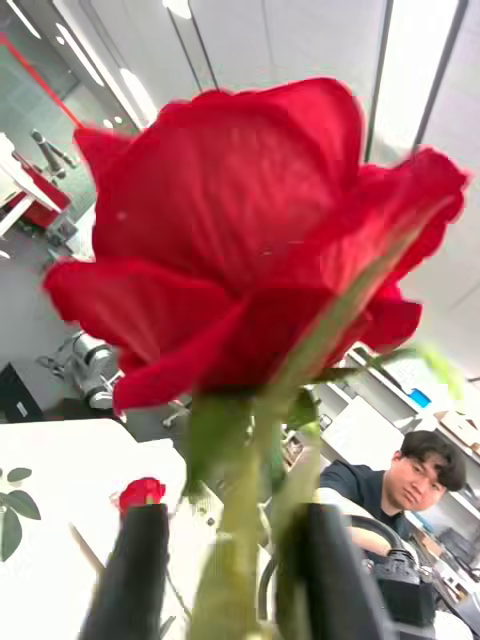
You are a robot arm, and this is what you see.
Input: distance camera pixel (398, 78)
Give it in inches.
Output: It's roughly 88.3 inches from the lens.
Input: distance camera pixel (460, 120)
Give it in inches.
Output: It's roughly 86.6 inches from the lens.
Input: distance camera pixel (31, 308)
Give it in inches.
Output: It's roughly 142.0 inches from the lens.
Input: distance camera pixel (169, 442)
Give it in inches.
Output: It's roughly 32.1 inches from the lens.
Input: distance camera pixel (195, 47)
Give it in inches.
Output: It's roughly 136.1 inches from the lens.
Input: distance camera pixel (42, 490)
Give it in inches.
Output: It's roughly 24.1 inches from the lens.
